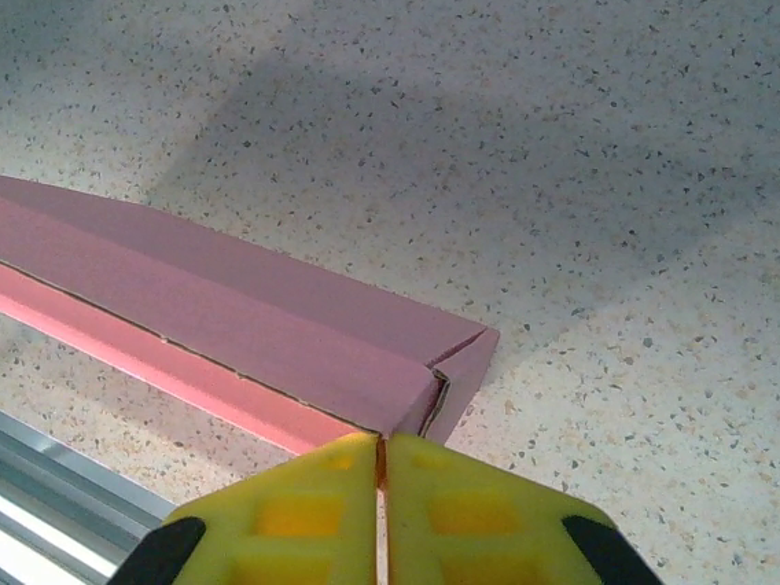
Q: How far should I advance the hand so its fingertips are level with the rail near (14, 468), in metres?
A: Approximately 0.159 m
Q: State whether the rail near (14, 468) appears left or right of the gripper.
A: Left
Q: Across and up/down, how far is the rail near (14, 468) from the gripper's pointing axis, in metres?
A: 0.215 m to the left, 0.178 m down
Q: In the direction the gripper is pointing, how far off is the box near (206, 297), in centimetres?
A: Approximately 4.6 cm
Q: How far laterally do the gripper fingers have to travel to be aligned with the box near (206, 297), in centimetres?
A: 4.2 cm to the left
